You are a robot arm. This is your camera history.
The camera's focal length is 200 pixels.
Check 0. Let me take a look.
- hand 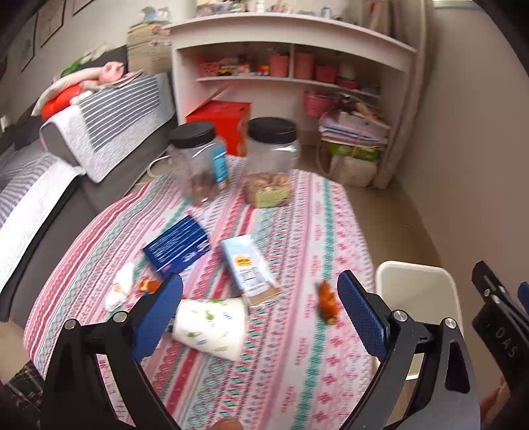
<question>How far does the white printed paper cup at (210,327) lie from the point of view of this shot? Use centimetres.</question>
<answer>20.0</answer>
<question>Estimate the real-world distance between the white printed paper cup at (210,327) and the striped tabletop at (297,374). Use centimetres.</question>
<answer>13.3</answer>
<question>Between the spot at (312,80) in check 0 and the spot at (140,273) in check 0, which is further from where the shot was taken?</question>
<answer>spot at (312,80) in check 0</answer>
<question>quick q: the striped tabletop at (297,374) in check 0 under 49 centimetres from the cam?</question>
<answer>yes</answer>
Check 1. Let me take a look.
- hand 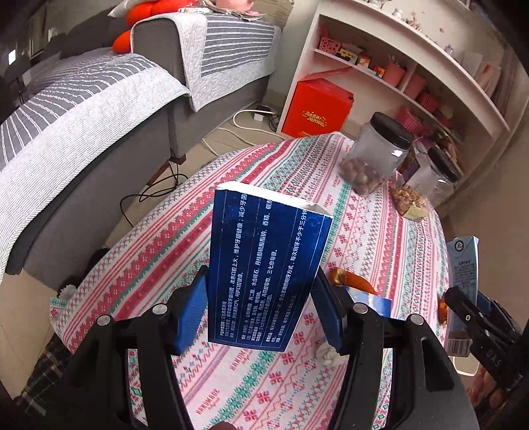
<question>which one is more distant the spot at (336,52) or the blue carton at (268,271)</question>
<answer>spot at (336,52)</answer>
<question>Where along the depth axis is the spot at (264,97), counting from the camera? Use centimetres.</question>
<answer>113.0</answer>
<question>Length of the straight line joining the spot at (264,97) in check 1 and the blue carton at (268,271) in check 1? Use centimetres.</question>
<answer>130.1</answer>
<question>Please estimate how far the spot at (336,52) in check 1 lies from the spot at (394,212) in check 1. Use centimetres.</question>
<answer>88.9</answer>
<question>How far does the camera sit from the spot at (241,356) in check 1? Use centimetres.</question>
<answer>19.1</answer>
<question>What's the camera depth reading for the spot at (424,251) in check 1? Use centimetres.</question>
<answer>34.1</answer>
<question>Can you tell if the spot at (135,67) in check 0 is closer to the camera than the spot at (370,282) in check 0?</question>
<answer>no</answer>
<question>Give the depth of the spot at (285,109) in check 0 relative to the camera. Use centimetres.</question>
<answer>110.7</answer>
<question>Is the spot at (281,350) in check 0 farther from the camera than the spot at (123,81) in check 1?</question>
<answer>no</answer>
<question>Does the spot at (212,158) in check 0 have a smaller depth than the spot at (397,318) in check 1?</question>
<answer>no</answer>
